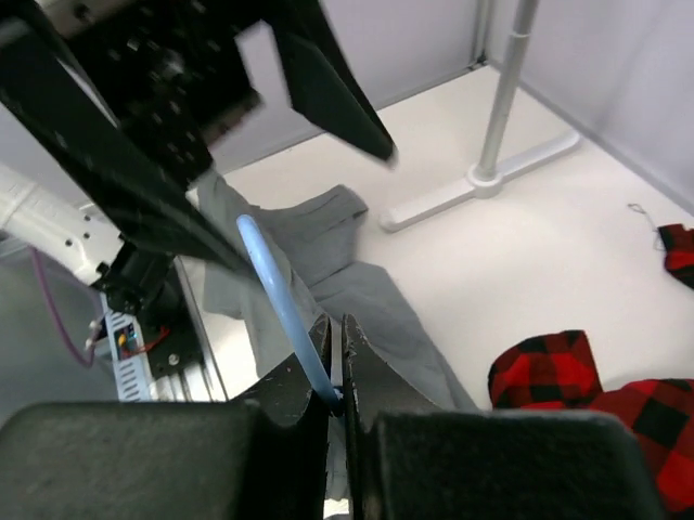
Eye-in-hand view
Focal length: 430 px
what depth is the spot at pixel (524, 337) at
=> ~0.542 m.
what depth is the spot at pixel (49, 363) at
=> ~0.596 m.
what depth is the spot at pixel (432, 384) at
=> ~0.484 m.
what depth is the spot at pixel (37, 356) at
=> ~0.603 m.
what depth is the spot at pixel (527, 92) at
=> ~0.825 m.
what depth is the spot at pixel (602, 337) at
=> ~0.531 m.
